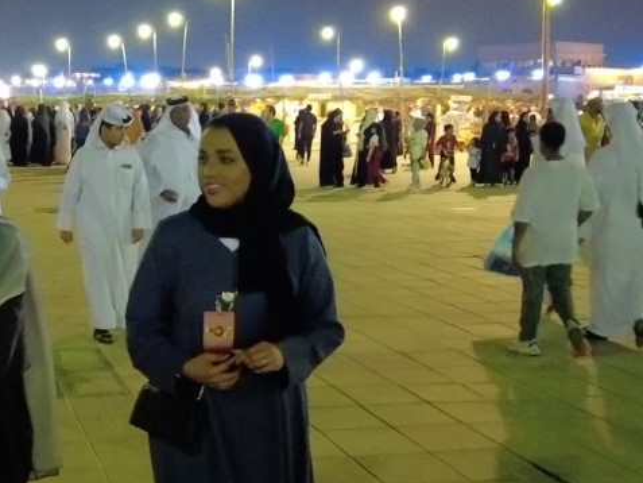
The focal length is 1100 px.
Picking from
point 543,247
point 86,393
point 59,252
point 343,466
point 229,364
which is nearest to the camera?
point 229,364

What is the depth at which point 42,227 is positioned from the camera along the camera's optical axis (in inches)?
601

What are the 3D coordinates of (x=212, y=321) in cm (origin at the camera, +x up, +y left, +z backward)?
(-20, 27, -271)

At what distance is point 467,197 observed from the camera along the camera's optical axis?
69.1 feet

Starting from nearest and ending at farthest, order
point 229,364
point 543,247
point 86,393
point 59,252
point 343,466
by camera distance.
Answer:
point 229,364 → point 343,466 → point 86,393 → point 543,247 → point 59,252

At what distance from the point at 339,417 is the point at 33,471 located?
3.36m

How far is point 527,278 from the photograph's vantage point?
7.97 meters

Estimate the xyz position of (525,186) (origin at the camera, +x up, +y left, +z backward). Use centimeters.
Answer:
(37, -136, -791)

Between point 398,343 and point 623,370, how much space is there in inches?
59.8

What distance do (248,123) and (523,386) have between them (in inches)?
184

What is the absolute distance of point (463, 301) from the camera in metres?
10.2

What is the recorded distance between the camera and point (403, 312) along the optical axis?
31.2 feet

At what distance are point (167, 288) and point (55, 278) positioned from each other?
820 centimetres

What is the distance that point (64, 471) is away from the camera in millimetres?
5082

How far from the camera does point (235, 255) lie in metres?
2.86

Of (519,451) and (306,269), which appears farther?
(519,451)

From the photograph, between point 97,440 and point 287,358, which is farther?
point 97,440

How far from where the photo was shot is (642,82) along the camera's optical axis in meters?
79.4

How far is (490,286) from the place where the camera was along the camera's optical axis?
36.0 feet

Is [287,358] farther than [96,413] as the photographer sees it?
No

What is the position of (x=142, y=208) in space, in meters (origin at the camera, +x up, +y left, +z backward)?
(0.25, 1.34, -8.23)

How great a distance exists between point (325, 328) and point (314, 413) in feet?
11.2

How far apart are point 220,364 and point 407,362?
5.07 meters
